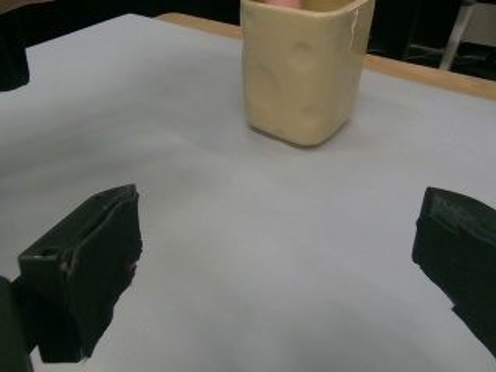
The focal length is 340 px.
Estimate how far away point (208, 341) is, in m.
0.18
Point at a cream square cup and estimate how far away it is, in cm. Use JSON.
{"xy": [306, 42], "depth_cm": 22.9}
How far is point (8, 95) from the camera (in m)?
0.39
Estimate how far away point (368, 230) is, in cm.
22.5
